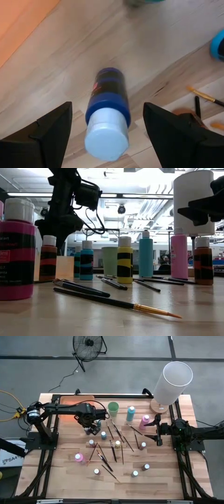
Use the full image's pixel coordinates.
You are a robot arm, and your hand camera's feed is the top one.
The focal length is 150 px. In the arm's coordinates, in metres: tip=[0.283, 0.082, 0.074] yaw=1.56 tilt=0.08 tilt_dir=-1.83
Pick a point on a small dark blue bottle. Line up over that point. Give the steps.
Small dark blue bottle: pixel (105, 112)
Where the gripper would land: (107, 111)
Error right in the image: about -0.001 m
Error up in the image: about 0.006 m
Image right, in the arm's axes = (cos(yaw), sin(yaw)) = (cos(1.56), sin(1.56)) = (0.011, 1.000)
Image up, in the arm's axes = (-sin(yaw), cos(yaw)) = (-1.000, 0.011)
Move = error right * image right + error up * image up = -0.001 * (0.011, 1.000) + 0.006 * (-1.000, 0.011) = (-0.006, -0.001) m
Goal = tip + move = (0.283, 0.082) + (-0.006, -0.001) = (0.277, 0.081) m
Length of the move = sqrt((-0.006)^2 + (-0.001)^2) = 0.006 m
Lined up before the move (within 0.02 m)? 0.006 < 0.02, so yes
